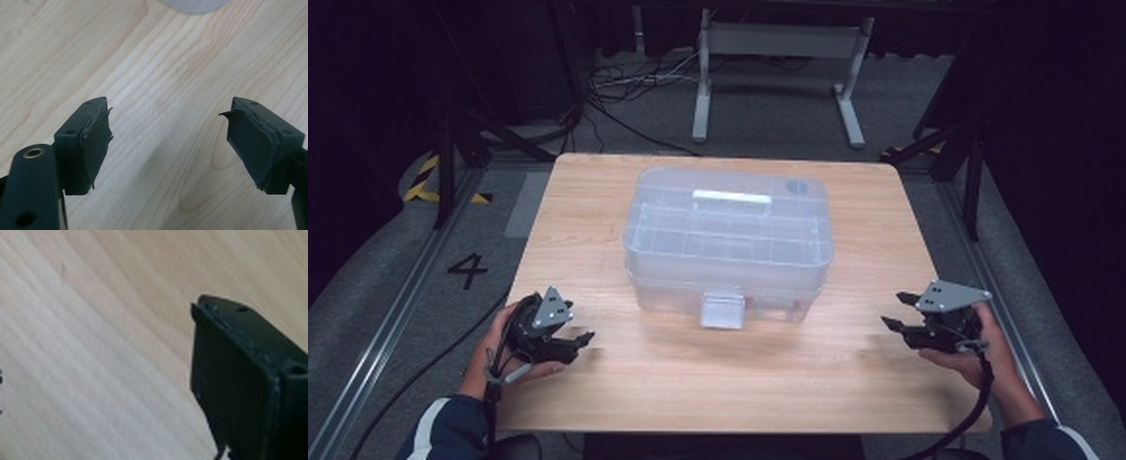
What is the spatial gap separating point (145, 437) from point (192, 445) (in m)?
0.019

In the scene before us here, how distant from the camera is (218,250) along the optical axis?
8.89 inches

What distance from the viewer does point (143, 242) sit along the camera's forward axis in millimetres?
208

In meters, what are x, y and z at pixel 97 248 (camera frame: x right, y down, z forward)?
(-0.024, -0.041, 0.195)

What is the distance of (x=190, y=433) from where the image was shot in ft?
0.608

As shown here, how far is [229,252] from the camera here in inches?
9.00

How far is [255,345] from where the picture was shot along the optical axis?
8.4cm

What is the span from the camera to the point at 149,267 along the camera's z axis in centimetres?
20.4

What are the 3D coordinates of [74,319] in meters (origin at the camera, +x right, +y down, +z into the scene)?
(-0.031, -0.010, 0.179)

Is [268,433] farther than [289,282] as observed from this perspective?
No

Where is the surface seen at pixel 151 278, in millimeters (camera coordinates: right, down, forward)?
(-1, -29, 203)

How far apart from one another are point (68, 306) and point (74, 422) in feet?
0.147

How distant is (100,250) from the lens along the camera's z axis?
0.196 metres

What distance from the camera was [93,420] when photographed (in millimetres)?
169

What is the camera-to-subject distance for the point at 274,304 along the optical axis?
0.229 meters

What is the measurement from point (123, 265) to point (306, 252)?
0.341 feet

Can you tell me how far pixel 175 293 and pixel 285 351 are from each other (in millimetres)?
126
